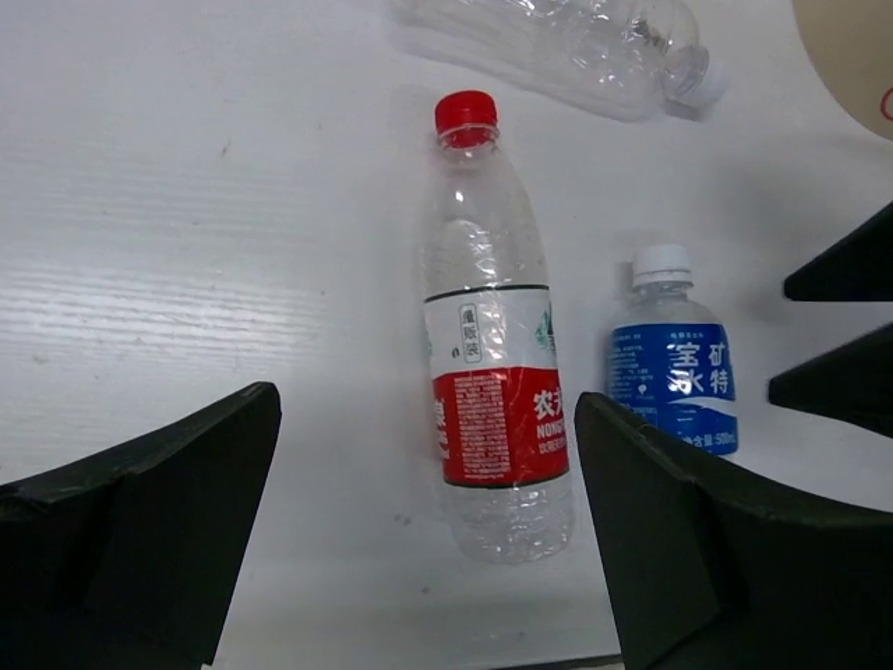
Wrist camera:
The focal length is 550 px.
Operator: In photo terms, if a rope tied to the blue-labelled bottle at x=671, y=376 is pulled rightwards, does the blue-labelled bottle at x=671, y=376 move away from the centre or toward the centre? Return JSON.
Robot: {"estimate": "away from the centre"}
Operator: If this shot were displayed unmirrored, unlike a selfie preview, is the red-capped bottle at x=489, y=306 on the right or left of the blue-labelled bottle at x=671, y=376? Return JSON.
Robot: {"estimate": "left"}
